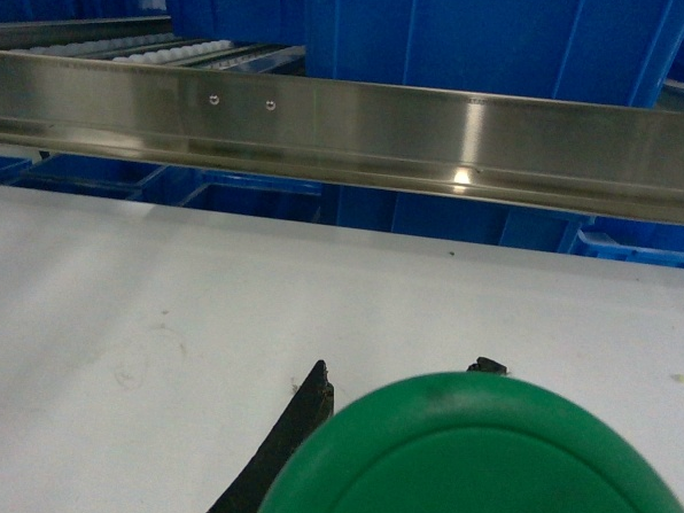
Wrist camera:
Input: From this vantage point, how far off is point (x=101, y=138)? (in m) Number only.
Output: 0.492
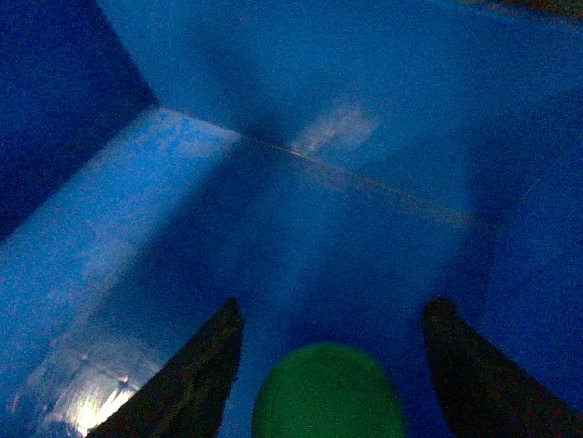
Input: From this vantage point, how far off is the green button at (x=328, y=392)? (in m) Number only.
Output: 0.086
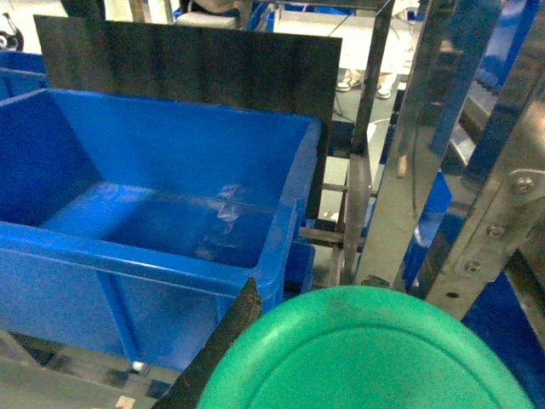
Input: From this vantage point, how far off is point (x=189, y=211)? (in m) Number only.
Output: 0.572
